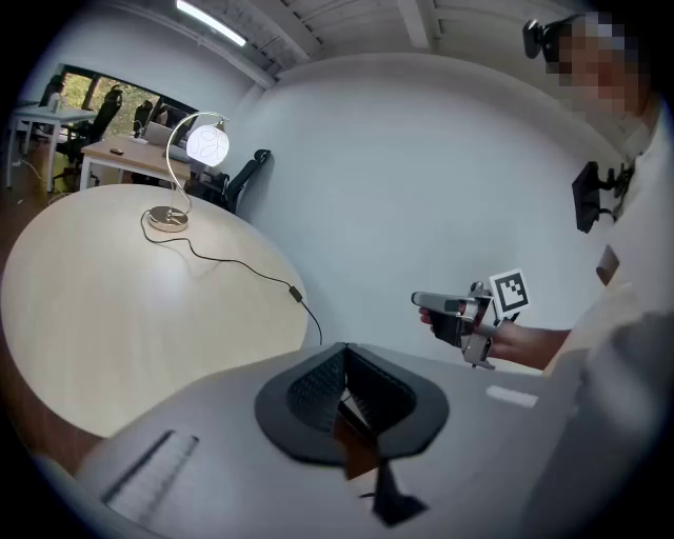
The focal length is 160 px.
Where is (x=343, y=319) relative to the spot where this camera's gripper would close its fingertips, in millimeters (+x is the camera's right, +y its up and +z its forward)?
(22, -260, 841)

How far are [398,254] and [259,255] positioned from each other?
0.681 meters

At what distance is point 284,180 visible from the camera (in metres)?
1.276

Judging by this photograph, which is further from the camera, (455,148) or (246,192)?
(246,192)

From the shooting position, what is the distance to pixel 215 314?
0.306m

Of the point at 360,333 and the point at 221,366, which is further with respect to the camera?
the point at 360,333

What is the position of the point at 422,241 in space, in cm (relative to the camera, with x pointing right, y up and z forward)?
(43.3, 14.0, 76.1)

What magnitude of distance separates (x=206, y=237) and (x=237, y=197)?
134.0 cm

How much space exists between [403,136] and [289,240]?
43.06 inches

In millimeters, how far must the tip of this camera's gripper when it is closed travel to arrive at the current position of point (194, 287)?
417

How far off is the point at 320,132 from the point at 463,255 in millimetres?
1429

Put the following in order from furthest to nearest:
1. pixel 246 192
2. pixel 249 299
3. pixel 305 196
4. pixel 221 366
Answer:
pixel 246 192, pixel 305 196, pixel 249 299, pixel 221 366

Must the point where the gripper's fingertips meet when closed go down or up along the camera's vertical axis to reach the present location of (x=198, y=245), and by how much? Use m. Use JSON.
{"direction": "up", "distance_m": 0.129}

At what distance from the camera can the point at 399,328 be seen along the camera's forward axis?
79.5 cm

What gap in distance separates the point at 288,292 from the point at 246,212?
4.784 feet

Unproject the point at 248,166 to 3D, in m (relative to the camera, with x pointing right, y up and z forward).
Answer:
(-0.992, 1.116, 1.426)

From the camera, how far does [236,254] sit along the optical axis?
0.529 m

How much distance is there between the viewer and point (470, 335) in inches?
8.04

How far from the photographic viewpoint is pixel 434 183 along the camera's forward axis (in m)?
0.727

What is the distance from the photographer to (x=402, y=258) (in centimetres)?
80.8

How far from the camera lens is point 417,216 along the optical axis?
30.51 inches

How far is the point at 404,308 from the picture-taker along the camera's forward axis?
78.9 cm

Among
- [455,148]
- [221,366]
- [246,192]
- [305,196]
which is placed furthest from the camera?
[246,192]

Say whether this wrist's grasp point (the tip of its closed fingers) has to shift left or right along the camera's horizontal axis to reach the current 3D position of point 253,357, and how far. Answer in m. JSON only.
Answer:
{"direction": "left", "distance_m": 0.191}

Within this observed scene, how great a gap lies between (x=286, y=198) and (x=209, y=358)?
50.70 inches

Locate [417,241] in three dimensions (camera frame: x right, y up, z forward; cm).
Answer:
(40.9, 14.1, 77.3)

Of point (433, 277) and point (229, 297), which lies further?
point (433, 277)
